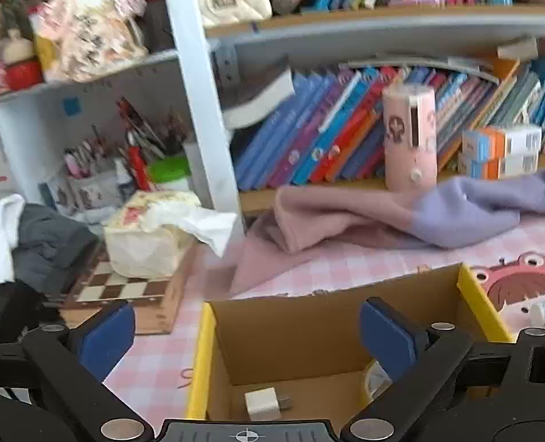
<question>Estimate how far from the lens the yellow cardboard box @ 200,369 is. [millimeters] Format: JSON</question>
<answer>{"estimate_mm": 298}</answer>
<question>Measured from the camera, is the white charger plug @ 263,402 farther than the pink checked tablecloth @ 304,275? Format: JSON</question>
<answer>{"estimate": false}</answer>
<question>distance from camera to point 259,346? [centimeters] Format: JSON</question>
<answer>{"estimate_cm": 38.4}</answer>
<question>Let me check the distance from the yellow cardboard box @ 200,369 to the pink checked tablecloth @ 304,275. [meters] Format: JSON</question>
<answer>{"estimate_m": 0.292}</answer>
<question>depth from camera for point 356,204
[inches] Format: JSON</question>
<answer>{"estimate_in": 22.6}</answer>
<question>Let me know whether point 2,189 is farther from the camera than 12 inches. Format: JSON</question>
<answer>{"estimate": true}</answer>
